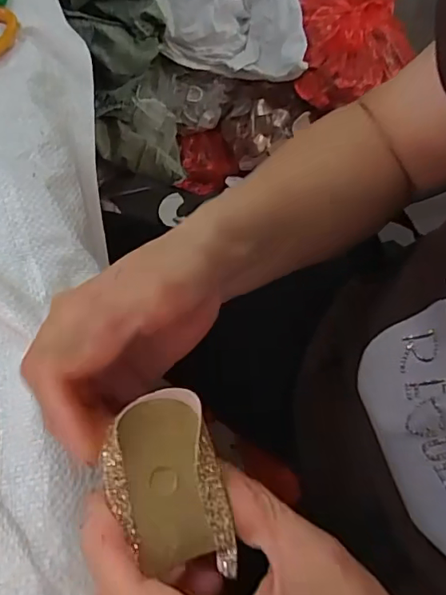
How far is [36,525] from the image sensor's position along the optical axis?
22.1 cm

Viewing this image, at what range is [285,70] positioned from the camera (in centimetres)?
97.5

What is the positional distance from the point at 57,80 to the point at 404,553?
39.5cm

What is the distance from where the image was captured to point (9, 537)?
0.708ft

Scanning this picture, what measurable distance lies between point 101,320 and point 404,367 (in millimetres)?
193

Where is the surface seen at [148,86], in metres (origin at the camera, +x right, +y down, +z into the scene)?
(-0.164, -0.434, 0.980)

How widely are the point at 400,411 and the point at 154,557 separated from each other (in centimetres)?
16.9

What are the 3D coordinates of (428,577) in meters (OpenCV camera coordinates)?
(0.107, 0.157, 0.332)

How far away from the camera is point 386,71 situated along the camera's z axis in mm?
1102

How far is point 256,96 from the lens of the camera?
109.5 cm

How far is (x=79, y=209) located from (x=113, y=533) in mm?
219

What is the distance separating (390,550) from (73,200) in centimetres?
29.3

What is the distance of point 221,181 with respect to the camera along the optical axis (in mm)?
1226

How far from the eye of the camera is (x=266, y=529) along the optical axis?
191 millimetres

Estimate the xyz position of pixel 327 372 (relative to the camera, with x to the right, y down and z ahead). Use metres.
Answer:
(0.066, 0.051, 0.393)

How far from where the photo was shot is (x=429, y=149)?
310 millimetres

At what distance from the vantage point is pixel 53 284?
280 mm
